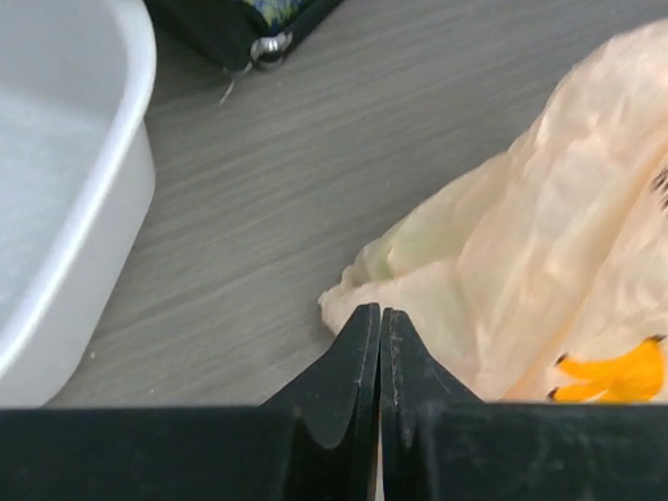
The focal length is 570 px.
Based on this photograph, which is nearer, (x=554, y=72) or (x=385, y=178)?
(x=385, y=178)

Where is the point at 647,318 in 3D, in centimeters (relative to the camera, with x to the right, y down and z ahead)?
(13.0, 2.8, 22.6)

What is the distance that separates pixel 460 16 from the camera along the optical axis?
20.23 inches

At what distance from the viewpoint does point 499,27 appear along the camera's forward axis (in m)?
0.51

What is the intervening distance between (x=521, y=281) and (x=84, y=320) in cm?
25.3

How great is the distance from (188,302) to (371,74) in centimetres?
24.0

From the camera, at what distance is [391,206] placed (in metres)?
0.44

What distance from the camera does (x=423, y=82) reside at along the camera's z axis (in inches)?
19.10

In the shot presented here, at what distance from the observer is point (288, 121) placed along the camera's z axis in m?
0.46

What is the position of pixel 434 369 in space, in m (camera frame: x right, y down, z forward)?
(0.018, 0.021, 0.100)

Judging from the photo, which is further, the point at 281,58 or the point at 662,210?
the point at 281,58

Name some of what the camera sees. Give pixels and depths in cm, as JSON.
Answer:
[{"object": "bag", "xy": [648, 198], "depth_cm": 21.9}]

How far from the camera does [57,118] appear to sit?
0.43 metres

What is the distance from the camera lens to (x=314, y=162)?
0.45 m

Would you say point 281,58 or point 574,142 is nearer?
point 574,142

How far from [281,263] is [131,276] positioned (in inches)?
4.01

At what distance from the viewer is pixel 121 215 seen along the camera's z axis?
1.142ft

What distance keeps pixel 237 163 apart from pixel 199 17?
0.410ft
